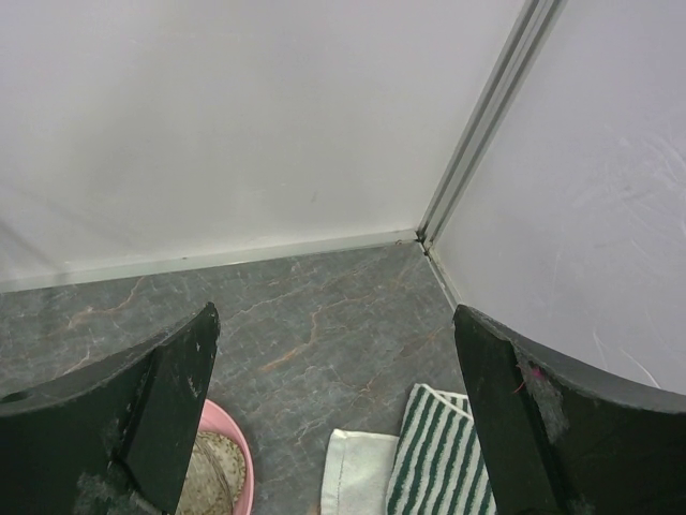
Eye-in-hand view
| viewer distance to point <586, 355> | 46.7 centimetres. |
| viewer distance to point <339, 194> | 61.2 centimetres. |
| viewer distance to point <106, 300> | 53.3 centimetres. |
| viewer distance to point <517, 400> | 9.7 centimetres. |
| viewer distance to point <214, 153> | 49.1 centimetres. |
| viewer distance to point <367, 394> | 51.7 centimetres. |
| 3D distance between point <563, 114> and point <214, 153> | 39.4 centimetres. |
